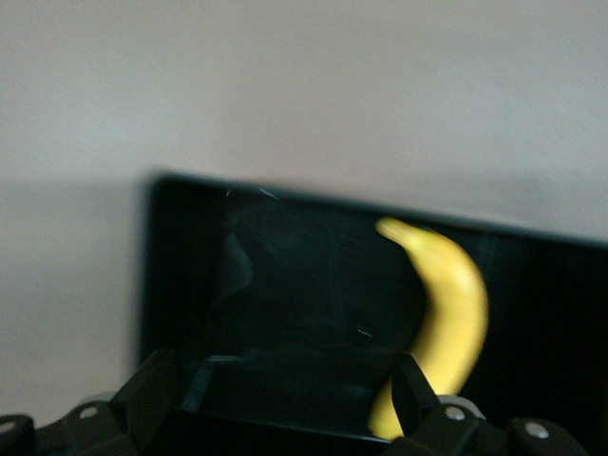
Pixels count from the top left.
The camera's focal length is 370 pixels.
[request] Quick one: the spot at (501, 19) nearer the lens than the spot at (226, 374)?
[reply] Yes
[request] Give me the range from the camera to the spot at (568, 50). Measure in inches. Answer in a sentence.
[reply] By my estimate, the spot at (568, 50) is 10.9 in from the camera.
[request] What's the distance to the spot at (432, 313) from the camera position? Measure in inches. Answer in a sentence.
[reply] Looking through the camera, the spot at (432, 313) is about 12.0 in away.
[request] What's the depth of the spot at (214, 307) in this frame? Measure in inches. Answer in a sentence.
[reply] The depth of the spot at (214, 307) is 12.8 in.
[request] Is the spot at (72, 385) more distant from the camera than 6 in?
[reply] Yes
